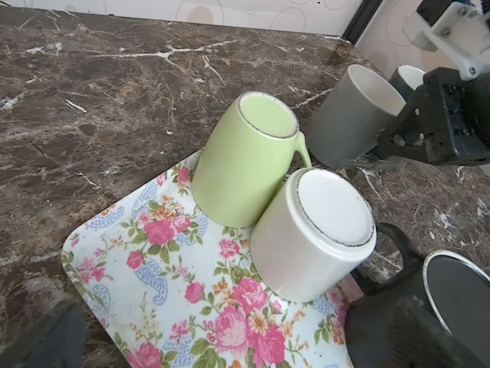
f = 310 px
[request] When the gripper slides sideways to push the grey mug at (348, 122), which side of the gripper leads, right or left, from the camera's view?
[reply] right
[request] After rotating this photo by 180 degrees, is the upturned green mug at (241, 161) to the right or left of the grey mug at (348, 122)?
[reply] right
